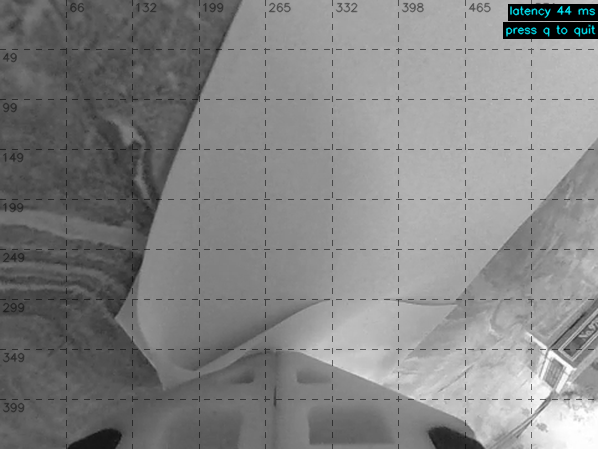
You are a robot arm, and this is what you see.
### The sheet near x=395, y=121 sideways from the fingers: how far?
Estimate: 0.7 inches right.

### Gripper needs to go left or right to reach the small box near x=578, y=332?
Confirmed: right.

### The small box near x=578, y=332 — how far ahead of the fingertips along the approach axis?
The small box near x=578, y=332: 7.6 inches.

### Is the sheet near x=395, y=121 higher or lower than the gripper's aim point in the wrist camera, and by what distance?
A correction of 2.0 inches up.

